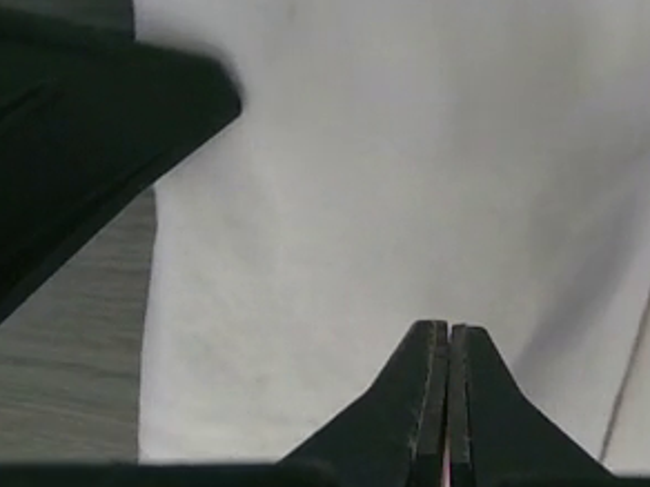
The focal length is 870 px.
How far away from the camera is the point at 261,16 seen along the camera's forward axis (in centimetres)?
17.9

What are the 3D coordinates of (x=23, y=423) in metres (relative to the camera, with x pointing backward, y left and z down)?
(-0.255, 0.082, 0.050)

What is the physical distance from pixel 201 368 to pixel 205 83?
7.7cm

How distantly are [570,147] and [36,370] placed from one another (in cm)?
15.6

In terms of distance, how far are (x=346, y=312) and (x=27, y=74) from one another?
8.1cm

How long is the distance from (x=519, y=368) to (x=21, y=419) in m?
0.14

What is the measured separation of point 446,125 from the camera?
0.559ft

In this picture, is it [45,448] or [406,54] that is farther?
[45,448]

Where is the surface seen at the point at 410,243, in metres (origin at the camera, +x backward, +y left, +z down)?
(-0.183, -0.018, 0.000)

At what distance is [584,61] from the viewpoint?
0.15 metres

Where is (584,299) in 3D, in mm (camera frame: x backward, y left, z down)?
(-171, -52, 11)

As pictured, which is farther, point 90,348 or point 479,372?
point 90,348

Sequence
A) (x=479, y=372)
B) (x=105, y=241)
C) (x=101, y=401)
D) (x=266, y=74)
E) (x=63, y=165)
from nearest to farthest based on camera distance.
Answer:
(x=479, y=372) < (x=63, y=165) < (x=266, y=74) < (x=105, y=241) < (x=101, y=401)

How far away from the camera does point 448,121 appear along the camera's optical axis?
0.558 feet

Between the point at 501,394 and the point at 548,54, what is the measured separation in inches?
2.99

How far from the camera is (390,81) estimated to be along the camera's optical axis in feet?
0.56

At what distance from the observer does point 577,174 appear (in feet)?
0.53

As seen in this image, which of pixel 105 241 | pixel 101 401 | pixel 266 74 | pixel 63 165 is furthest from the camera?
pixel 101 401

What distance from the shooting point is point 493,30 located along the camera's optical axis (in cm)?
16.0

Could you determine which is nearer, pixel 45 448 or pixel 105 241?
pixel 105 241

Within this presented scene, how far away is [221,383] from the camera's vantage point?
0.22 metres

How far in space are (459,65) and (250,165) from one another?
0.173ft

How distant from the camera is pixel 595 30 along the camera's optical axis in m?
0.15
